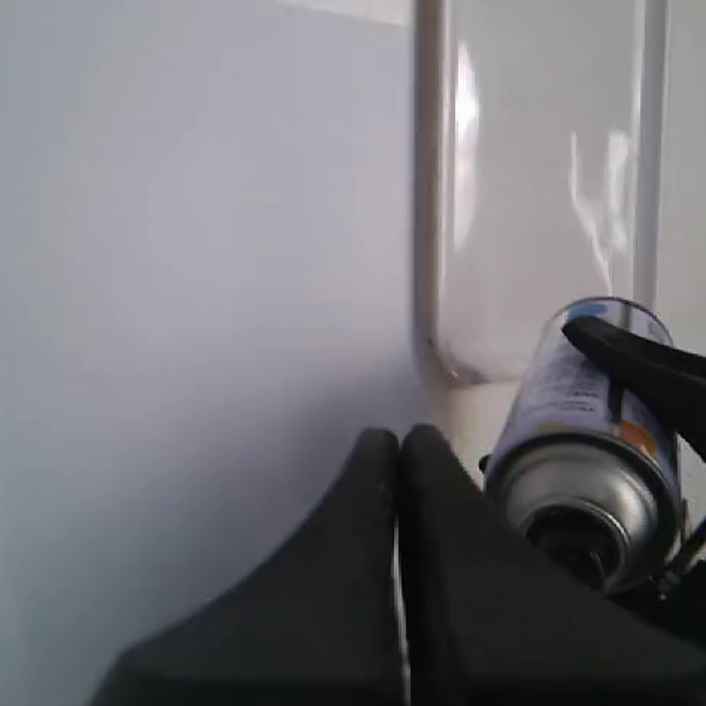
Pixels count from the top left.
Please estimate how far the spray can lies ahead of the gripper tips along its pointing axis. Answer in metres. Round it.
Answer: 0.08
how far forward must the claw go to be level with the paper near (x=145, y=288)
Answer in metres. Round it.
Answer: 0.15
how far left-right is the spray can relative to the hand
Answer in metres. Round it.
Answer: 0.05 right
